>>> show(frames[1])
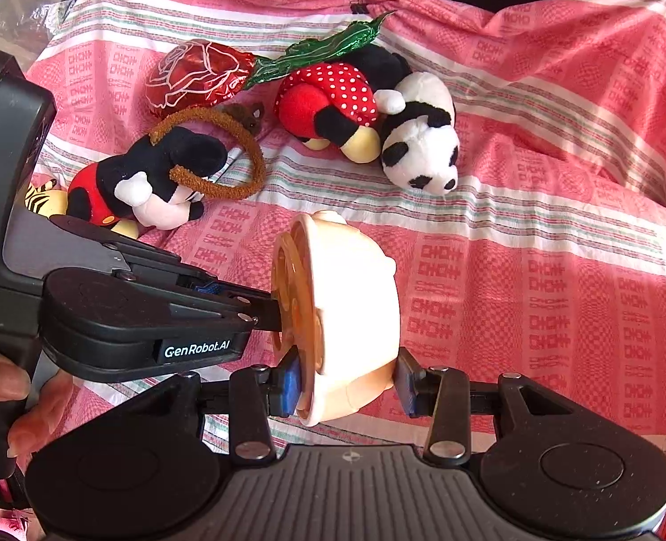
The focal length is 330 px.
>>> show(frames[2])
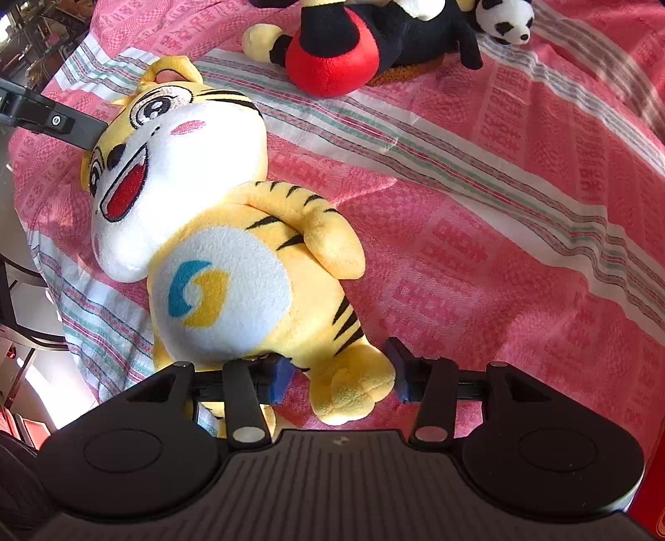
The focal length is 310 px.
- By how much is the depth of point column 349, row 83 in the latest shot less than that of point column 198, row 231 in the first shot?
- 13.7 cm
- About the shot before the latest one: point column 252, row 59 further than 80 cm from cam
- No
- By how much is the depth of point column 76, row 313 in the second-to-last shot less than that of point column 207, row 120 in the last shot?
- 3.5 cm
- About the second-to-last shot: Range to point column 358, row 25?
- Approximately 28.9 cm
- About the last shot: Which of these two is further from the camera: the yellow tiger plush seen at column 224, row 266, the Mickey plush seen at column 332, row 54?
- The Mickey plush
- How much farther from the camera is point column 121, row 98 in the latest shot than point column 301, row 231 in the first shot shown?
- 12.1 cm
